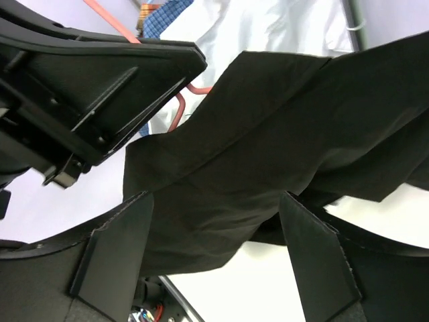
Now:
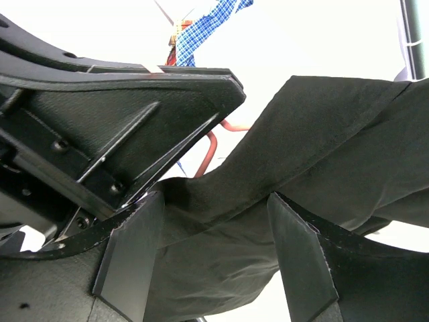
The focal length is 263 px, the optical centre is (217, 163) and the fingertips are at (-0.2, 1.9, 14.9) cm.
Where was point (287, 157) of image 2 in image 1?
[240, 116]
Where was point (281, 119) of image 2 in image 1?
[234, 84]
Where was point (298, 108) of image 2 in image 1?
[247, 76]
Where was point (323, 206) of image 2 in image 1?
[273, 160]
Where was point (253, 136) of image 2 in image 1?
[212, 98]
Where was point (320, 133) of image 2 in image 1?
[264, 96]
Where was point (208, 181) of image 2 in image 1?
[177, 136]
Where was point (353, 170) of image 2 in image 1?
[294, 127]
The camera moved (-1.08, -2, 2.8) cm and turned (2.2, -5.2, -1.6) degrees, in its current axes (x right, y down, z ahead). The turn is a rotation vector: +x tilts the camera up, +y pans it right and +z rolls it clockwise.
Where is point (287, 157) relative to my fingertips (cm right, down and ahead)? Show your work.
Match in image 1: (240, 116)
Lens distortion: small
Without the rotation = (240, 116) rotated by (-2.2, 5.2, 1.6) degrees = (265, 127)
Shift in y = 127 − 157 = -30 px
Pixels from centre = 127 − 163 = -36 px
Depth = (focal length × move down − pixels from centre × move ahead) / shift = (263 × (-2) − (-36) × 2.8) / (-30) = (-526 − (-100.8)) / (-30) = -425.2 / (-30) = 14.2 cm
Right of the camera = (x − centre x) × depth / focal length = (287 − 217) × 14.2 / 263 = 3.8 cm
Down from the camera = (y − centre y) × depth / focal length = (157 − 163) × 14.2 / 263 = -0.3 cm
From the fingertips = (right, down, depth) − fingertips = (3.8, -0.3, 14.2) − (-0.2, 1.9, 14.9) = (4.0, -2.2, -0.7) cm
Between the fingers? no
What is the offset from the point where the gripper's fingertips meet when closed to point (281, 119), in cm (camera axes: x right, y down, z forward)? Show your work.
Match in image 1: (234, 84)
Lens distortion: small
Without the rotation = (234, 84) rotated by (-2.2, 5.2, 1.6) degrees = (260, 95)
Shift in y = 95 − 119 = -24 px
Pixels from centre = 95 − 163 = -68 px
Depth = (focal length × move down − pixels from centre × move ahead) / shift = (263 × (-2) − (-68) × 2.8) / (-24) = (-526 − (-190.4)) / (-24) = -335.6 / (-24) = 14.0 cm
Right of the camera = (x − centre x) × depth / focal length = (281 − 217) × 14.0 / 263 = 3.4 cm
Down from the camera = (y − centre y) × depth / focal length = (119 − 163) × 14.0 / 263 = -2.3 cm
From the fingertips = (right, down, depth) − fingertips = (3.4, -2.3, 14.0) − (-0.2, 1.9, 14.9) = (3.6, -4.2, -0.9) cm
Between the fingers? no
